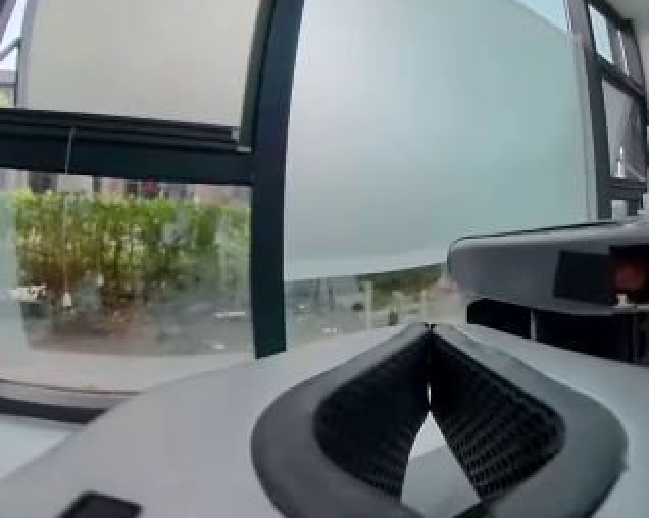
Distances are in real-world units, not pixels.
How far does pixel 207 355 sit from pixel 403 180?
0.78 metres

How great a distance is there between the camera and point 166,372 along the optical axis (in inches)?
34.44

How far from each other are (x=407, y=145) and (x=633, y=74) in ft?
7.87

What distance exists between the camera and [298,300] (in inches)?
37.25

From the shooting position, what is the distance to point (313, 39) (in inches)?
31.09

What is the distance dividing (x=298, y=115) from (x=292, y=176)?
6.95 inches

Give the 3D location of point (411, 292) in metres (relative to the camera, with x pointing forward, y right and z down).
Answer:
(1.062, 0.293, 0.125)

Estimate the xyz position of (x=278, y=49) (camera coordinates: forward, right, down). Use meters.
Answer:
(0.692, -0.149, -0.518)

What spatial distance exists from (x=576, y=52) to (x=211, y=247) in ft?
6.96

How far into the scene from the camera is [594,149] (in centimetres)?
119.5

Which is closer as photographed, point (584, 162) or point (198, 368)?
point (198, 368)

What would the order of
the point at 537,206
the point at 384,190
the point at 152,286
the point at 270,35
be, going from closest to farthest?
the point at 270,35
the point at 152,286
the point at 384,190
the point at 537,206

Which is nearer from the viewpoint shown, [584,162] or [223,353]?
[223,353]

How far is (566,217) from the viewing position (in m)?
1.26

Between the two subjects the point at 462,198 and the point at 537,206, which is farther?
the point at 537,206

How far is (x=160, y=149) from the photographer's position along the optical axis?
2.269 feet

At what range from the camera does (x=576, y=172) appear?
1.24 metres

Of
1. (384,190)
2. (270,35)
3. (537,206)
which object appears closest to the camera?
(270,35)

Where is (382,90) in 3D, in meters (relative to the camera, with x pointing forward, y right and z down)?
(0.884, 0.165, -0.540)

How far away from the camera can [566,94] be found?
1.14 m

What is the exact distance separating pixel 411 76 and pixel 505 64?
0.55m

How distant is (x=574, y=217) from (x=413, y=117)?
3.727 ft

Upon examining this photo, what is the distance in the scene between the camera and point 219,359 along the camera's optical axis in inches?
35.43
